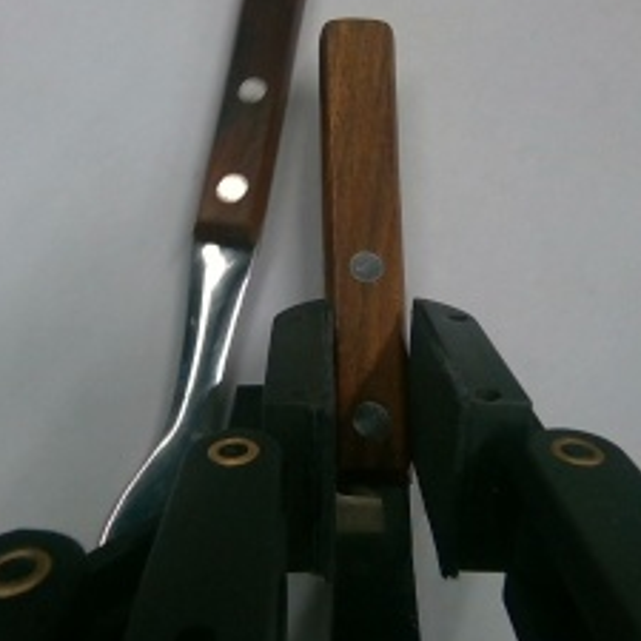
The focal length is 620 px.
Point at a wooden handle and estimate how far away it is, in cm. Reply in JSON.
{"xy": [235, 192], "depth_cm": 12.5}
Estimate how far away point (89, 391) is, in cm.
11.4
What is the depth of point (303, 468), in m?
0.073
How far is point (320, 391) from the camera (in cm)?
7.5
